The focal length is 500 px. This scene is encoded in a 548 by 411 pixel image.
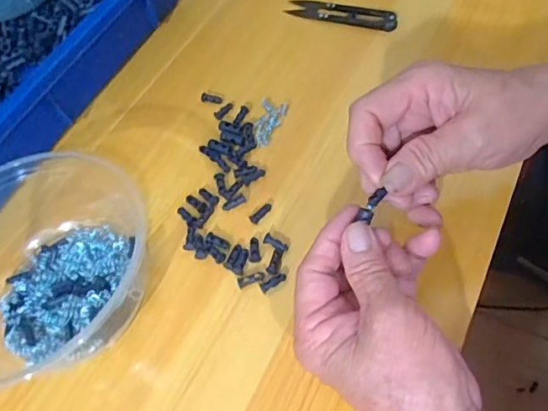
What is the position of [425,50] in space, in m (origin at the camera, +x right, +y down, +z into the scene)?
(0.126, -0.128, 0.391)

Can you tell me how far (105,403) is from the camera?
292mm

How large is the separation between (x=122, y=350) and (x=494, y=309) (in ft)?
2.055

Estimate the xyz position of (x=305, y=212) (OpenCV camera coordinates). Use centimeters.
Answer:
(2.2, 0.4, 32.6)

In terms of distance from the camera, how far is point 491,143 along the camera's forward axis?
0.719ft

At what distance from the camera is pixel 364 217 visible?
0.248 metres

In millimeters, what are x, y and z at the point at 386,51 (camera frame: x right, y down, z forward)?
(93, -126, 392)

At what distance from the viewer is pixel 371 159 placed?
0.240m

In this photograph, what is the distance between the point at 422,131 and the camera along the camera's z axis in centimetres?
25.2

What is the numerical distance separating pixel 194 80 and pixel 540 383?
64.4 centimetres

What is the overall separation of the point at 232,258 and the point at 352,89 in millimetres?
163

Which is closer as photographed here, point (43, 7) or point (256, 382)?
point (256, 382)

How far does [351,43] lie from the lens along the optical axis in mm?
404

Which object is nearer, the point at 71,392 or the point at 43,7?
the point at 71,392

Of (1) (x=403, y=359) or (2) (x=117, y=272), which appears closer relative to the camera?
(1) (x=403, y=359)

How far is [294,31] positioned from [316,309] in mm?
279

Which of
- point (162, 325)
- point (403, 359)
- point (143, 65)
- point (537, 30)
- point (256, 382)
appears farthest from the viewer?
point (143, 65)

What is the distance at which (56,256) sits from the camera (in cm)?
33.8

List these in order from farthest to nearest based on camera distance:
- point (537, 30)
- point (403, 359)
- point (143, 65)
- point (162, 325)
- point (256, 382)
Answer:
point (143, 65) > point (537, 30) > point (162, 325) > point (256, 382) > point (403, 359)

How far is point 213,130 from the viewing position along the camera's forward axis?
37.8 cm

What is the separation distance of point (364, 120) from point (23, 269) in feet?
0.789

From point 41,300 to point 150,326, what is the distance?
0.229 feet

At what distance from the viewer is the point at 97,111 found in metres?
0.418
